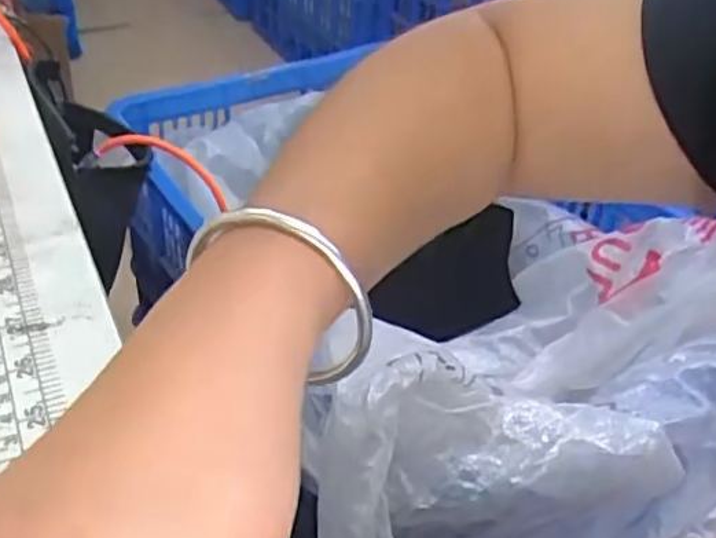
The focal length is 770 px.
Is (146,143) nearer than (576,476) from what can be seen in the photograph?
No

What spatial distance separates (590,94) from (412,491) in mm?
258

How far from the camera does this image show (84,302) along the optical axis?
12.19 inches

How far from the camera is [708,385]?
0.533m

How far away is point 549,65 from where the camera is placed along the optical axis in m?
0.293

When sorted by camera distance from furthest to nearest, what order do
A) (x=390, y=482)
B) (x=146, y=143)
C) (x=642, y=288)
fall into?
(x=642, y=288)
(x=146, y=143)
(x=390, y=482)

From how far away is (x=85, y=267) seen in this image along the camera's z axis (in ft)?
1.074

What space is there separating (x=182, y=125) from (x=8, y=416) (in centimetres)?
62.5

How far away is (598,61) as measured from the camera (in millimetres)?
286

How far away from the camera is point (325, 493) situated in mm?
423

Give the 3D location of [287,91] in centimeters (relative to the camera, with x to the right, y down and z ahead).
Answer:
(-8.6, -21.3, 93.8)

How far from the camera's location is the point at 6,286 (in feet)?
1.029

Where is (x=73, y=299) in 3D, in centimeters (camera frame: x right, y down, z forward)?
(-11.8, 1.3, 31.0)

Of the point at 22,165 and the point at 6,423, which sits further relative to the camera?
the point at 22,165

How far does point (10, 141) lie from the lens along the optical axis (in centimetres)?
40.0

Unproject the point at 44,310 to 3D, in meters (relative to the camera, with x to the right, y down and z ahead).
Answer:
(-0.128, 0.017, 0.304)

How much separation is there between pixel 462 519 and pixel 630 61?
0.936 feet

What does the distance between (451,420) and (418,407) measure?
21 millimetres

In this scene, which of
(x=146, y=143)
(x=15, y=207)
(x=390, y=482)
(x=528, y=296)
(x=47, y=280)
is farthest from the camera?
(x=528, y=296)

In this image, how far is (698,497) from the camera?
23.35 inches

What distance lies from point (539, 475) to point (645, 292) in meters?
0.267

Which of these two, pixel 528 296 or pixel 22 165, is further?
pixel 528 296

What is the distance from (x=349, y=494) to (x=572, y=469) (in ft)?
0.448
